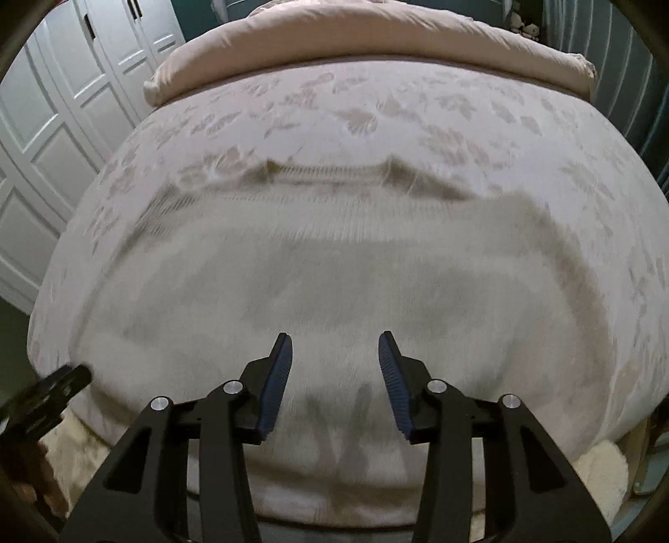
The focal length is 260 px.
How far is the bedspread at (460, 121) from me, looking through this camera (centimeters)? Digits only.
31.2
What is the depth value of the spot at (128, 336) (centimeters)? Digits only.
19.8
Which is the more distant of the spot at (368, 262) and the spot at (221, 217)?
spot at (221, 217)
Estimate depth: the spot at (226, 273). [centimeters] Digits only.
22.0
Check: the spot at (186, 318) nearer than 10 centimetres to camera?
No.
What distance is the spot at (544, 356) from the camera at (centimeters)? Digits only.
12.0
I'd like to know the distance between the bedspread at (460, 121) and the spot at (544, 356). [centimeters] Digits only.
35.0
